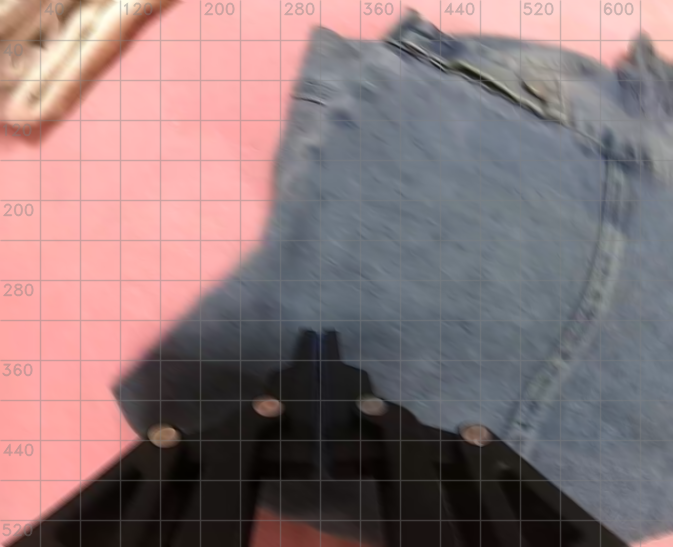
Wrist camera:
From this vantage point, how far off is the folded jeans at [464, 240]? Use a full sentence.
Along the camera's viewing axis, the folded jeans at [464, 240] are 5.7 inches out.
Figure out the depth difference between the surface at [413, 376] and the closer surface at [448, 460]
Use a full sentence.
From the camera, the surface at [413, 376] is more distant than the surface at [448, 460] by 2.6 inches.
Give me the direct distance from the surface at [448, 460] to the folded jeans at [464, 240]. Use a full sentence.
The segment joining the surface at [448, 460] and the folded jeans at [464, 240] has a length of 4.0 inches.
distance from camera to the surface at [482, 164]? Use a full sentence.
From the viewpoint of this photo, the surface at [482, 164] is 6.0 inches away.
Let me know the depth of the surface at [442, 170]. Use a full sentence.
The surface at [442, 170] is at a depth of 6.0 inches.
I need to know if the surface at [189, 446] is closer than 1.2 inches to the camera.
no
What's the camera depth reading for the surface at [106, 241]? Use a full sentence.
The z-distance from the camera to the surface at [106, 241] is 6.3 inches.
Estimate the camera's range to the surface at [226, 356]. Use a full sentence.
The surface at [226, 356] lies at roughly 5.5 inches from the camera.
